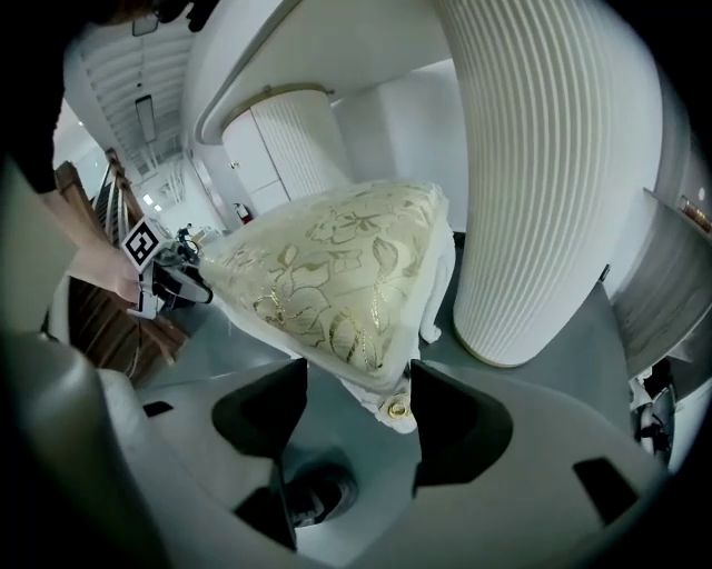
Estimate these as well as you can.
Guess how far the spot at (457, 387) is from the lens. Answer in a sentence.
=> The spot at (457, 387) sits 5.2 centimeters from the camera.
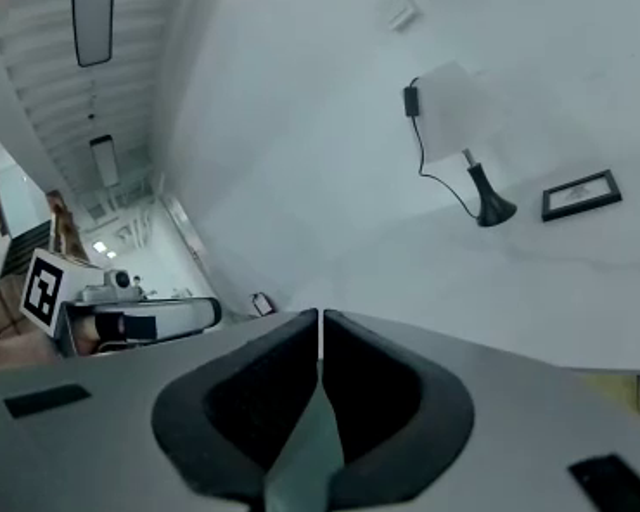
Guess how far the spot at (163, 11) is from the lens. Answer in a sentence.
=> The spot at (163, 11) sits 110.8 centimeters from the camera.
